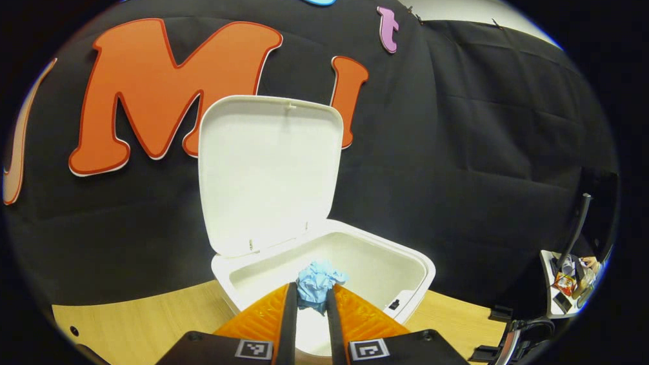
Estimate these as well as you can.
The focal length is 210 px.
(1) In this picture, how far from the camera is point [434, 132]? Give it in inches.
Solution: 31.3 in
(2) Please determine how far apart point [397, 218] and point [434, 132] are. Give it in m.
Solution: 0.457 m
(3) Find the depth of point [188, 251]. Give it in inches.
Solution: 13.5 in
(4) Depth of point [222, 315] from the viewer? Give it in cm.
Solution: 32.8 cm
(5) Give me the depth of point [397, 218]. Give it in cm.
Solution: 81.3 cm
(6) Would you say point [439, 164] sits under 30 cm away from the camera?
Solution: No
